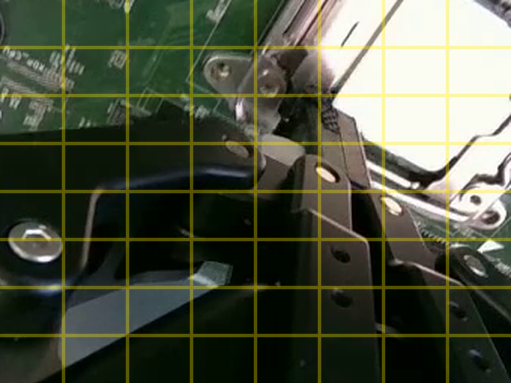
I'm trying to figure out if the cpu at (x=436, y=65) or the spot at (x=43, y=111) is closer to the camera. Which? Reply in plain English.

The cpu at (x=436, y=65) is closest.

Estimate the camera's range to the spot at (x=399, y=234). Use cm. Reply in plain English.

Roughly 11.7 centimetres.

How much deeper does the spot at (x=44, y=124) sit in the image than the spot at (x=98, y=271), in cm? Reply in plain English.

Around 7.8 centimetres, I think.

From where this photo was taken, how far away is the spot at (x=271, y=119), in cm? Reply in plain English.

16.4 centimetres.

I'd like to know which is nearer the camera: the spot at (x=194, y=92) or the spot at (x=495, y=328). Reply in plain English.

I'd say the spot at (x=495, y=328).

